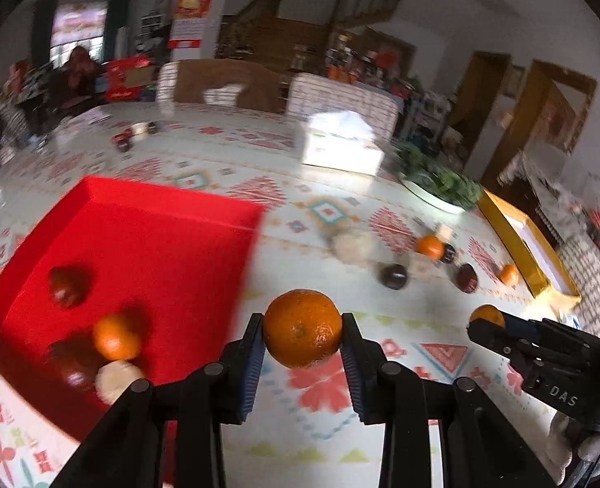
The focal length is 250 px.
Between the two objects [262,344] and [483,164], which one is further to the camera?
[483,164]

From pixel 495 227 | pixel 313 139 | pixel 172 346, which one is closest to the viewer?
pixel 172 346

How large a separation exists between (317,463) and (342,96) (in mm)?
978

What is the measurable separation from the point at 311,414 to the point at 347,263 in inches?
6.01

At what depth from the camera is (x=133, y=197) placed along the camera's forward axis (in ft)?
0.77

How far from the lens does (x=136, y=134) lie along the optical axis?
0.40m

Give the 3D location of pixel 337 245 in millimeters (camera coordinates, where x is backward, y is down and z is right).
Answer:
(-251, 2, 37)

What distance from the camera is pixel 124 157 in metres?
0.33

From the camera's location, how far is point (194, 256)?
0.22 m

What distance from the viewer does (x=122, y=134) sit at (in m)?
0.36

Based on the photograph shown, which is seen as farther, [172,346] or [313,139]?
[313,139]

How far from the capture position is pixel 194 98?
0.75m

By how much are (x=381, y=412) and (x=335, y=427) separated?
10.4 centimetres

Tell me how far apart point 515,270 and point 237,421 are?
42.7 centimetres

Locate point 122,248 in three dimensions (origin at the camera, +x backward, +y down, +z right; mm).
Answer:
(-200, 2, -172)

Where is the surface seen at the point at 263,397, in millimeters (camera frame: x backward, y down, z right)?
(-146, 102, -25)

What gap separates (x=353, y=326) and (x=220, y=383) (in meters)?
0.06

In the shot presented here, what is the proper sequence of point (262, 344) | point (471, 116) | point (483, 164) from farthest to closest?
point (471, 116) > point (483, 164) > point (262, 344)

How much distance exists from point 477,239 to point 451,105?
12.946 ft

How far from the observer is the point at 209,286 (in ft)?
0.65

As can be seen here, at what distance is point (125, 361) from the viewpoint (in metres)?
0.12

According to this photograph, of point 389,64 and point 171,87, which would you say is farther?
point 389,64

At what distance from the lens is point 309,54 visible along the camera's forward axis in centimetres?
282.8
